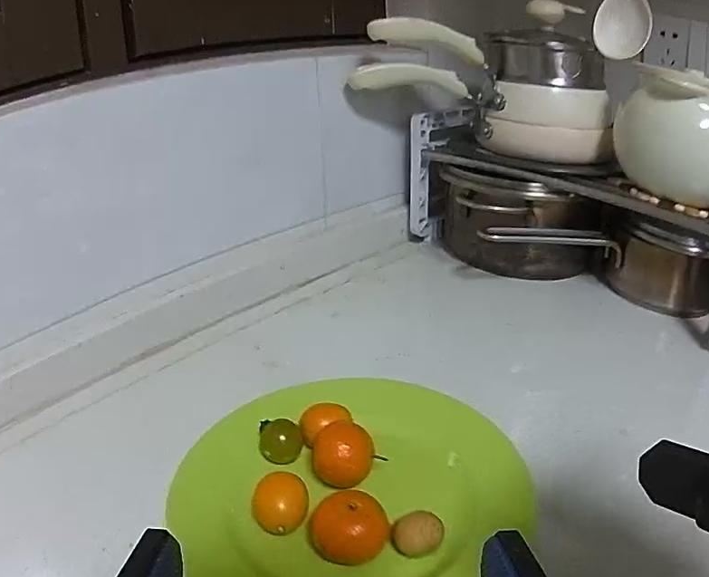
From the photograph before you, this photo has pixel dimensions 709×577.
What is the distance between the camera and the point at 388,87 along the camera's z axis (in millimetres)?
585

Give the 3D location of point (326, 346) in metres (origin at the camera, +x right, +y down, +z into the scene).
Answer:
(-0.025, 0.052, 0.498)

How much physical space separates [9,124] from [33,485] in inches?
10.85

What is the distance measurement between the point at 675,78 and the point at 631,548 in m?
0.396

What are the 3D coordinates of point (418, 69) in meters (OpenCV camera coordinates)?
(0.070, -0.240, 0.571)

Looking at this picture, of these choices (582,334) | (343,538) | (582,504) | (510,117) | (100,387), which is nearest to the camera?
(343,538)

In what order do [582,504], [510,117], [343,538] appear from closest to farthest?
[343,538]
[582,504]
[510,117]

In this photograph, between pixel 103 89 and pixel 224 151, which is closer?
pixel 103 89

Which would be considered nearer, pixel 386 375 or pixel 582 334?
pixel 386 375

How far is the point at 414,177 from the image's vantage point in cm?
67.1

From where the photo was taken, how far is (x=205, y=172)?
1.658ft

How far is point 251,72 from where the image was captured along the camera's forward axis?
50.7cm

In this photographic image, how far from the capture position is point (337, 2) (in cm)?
63.1

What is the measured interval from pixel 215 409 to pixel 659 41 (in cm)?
67.2

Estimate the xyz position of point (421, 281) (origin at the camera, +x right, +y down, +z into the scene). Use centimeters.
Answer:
(7.4, -0.9, 61.6)

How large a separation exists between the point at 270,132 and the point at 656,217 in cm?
40.6

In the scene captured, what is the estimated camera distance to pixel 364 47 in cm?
64.0

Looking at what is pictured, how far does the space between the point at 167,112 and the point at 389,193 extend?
1.042ft

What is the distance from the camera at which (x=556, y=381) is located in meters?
0.440

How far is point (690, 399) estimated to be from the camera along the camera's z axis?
413 millimetres

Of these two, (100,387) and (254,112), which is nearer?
(100,387)

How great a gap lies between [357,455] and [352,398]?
0.080 metres

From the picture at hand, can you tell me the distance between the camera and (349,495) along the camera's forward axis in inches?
11.03
